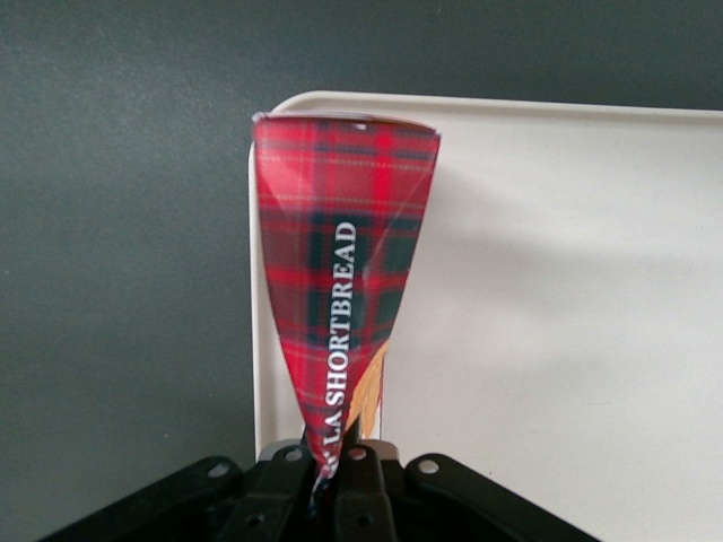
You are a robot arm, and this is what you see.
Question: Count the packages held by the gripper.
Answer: There is one package held by the gripper.

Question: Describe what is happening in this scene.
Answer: A black gripper is holding a red tartan package of shortbread by one end. The package is over the corner of a plain off-white tray, which sits on a dark grey surface.

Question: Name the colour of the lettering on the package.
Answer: White

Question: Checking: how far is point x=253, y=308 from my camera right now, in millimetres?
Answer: approx. 223 millimeters

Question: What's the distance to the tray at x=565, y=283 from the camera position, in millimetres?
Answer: approx. 225 millimeters

